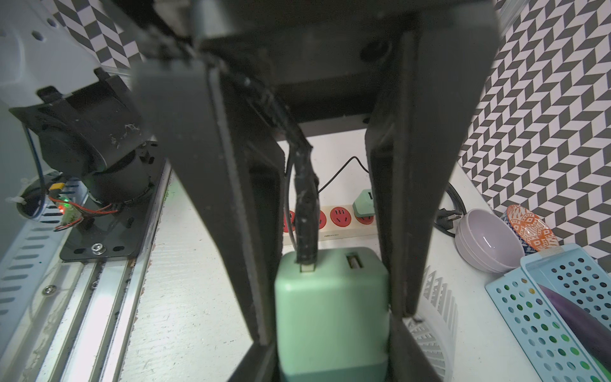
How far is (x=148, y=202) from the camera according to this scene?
0.988ft

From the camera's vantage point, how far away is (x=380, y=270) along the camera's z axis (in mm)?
71

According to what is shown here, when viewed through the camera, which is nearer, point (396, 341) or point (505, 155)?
point (396, 341)

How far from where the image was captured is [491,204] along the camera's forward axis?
561mm

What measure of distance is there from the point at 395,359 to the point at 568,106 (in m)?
0.66

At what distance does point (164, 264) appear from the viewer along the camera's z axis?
27.3cm

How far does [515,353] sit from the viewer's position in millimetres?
332

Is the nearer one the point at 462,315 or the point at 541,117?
the point at 462,315

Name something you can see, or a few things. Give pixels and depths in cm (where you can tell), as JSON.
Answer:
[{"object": "rough-wrapped black cable", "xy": [306, 204]}, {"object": "mint-green adapter", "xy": [330, 288], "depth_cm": 6.7}]

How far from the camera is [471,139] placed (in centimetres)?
62.3

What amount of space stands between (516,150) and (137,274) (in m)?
0.77

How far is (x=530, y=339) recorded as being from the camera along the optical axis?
322mm

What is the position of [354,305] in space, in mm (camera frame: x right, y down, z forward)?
(12, 32, 68)

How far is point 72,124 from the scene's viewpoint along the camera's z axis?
18.0 cm

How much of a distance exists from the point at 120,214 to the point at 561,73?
84.2cm

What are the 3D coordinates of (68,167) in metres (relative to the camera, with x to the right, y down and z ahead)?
(-0.236, -0.027, 0.203)

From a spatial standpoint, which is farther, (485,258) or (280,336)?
(485,258)

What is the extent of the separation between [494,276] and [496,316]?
79 millimetres
